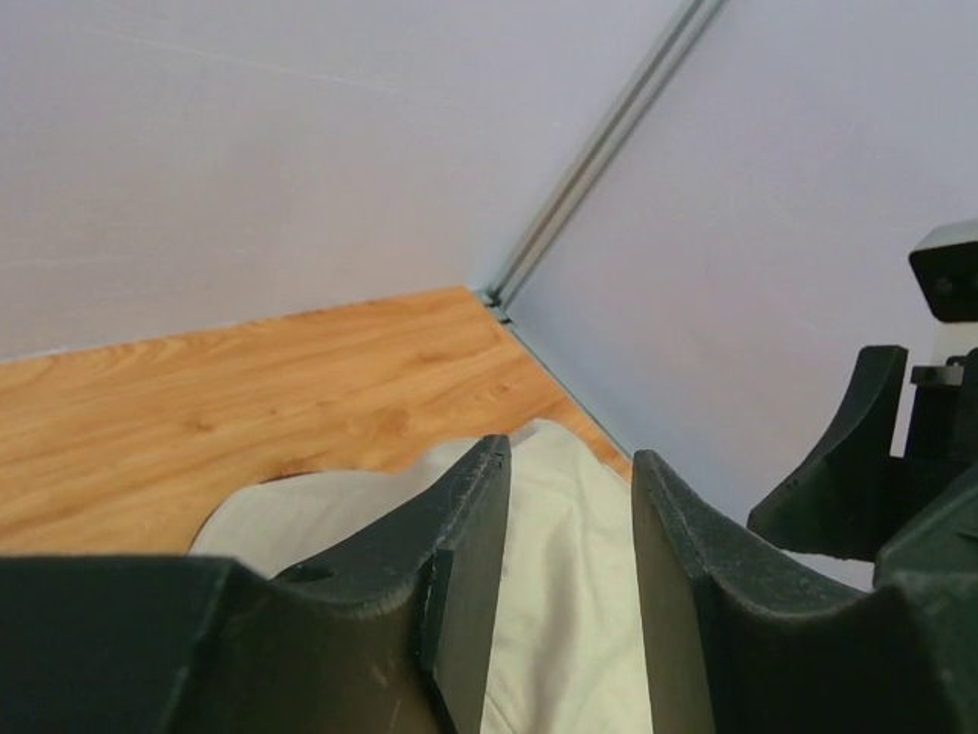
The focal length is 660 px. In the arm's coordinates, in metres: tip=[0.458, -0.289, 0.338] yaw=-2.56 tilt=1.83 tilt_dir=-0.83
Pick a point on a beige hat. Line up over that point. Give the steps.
Beige hat: pixel (572, 581)
Going straight down, the gripper lands: below the picture
Error right in the picture ≈ 0.044 m
Error up in the picture ≈ 0.036 m
Picture right, in the arm's axes = (cos(yaw), sin(yaw)) = (cos(-2.56), sin(-2.56)) = (-0.836, -0.549)
Picture up, in the arm's axes = (-sin(yaw), cos(yaw)) = (0.549, -0.836)
Move = error right * picture right + error up * picture up = 0.044 * (-0.836, -0.549) + 0.036 * (0.549, -0.836) = (-0.017, -0.054) m
Goal = tip + move = (0.458, -0.289) + (-0.017, -0.054) = (0.441, -0.343) m
Length of the move = sqrt((-0.017)^2 + (-0.054)^2) = 0.057 m
Lined up already (within 0.02 m)? 0.057 >= 0.02, so no
